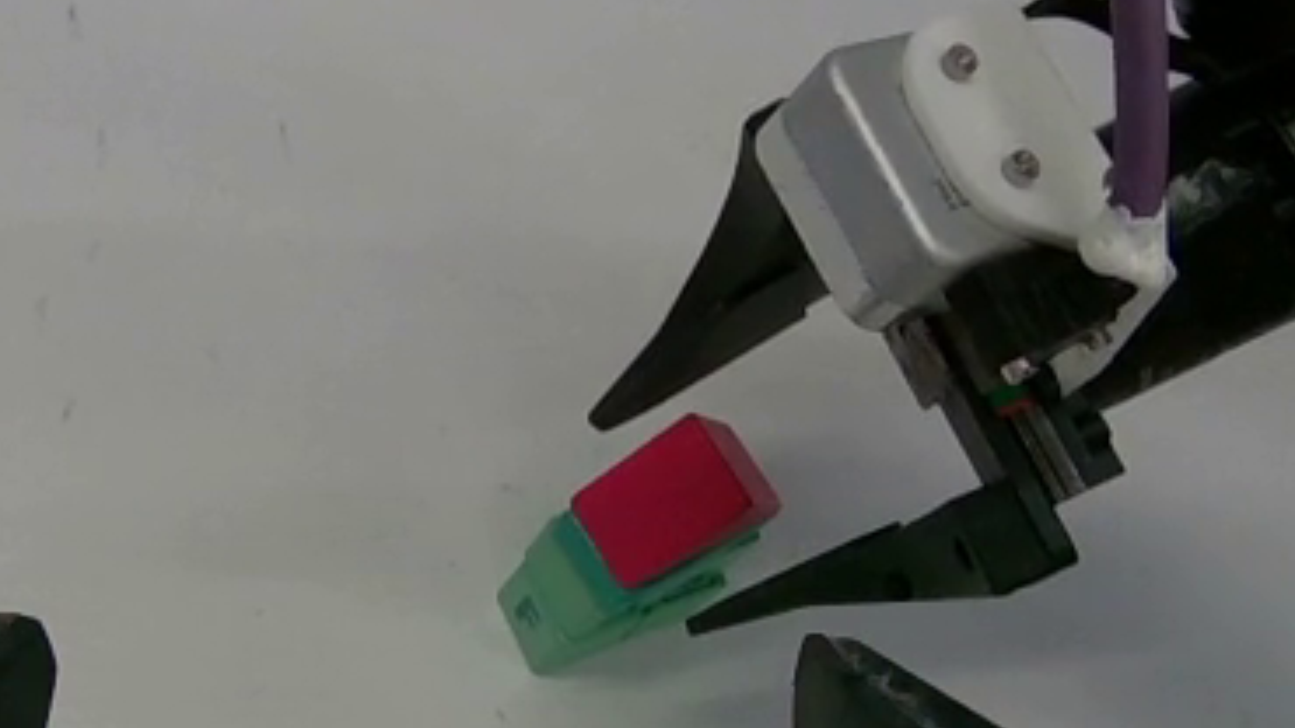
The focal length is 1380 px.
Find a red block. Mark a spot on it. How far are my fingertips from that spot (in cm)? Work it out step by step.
Where the fingertips would meet: at (412, 657), depth ≈ 14.9 cm
Red block: at (691, 491), depth ≈ 35.8 cm
Ahead = object depth - fingertip depth = 35.8 - 14.9 = 20.9 cm
Right of the fingertips ≈ 6.4 cm
Down from the fingertips ≈ -2.0 cm
Total distance = √(ahead² + right² + down²) = √(20.9² + 6.4² + (-2.0)²) = 21.9 cm
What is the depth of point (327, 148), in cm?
49.4
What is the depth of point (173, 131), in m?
0.48
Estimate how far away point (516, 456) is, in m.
0.46
